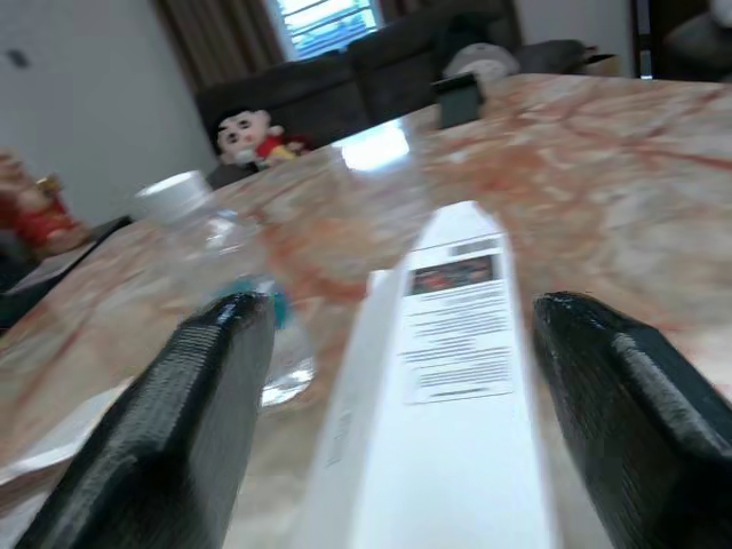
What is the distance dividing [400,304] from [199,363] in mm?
190

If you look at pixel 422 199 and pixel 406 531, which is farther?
pixel 422 199

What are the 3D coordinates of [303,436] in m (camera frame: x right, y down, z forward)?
(-0.035, 0.086, 0.242)

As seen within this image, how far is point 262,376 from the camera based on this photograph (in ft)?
0.313

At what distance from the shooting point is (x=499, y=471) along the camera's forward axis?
14.6 centimetres

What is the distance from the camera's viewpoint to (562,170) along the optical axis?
42.2 centimetres

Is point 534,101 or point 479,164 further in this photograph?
point 534,101

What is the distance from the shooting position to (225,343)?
0.239ft

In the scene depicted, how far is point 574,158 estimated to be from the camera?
0.438m

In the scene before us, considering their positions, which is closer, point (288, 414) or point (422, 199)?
point (288, 414)

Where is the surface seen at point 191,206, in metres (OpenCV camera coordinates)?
(-0.091, -0.033, 0.235)

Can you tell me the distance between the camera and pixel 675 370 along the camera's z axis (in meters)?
0.064

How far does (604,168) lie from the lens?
39.7 centimetres

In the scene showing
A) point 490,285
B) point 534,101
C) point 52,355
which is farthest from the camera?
point 534,101

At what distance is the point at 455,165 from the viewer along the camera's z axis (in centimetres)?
53.5

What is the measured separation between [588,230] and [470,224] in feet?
0.298

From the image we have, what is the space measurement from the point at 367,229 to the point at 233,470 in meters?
0.393

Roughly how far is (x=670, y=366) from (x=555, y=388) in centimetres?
3.1

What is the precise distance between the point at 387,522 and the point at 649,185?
31.9cm

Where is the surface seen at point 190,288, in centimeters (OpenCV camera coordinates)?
(-9.4, 0.9, 24.2)

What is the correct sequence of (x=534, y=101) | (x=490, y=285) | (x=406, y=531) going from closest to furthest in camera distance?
(x=406, y=531) → (x=490, y=285) → (x=534, y=101)

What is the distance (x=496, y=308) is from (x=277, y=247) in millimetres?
329

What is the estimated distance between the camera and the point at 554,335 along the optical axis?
9.2cm
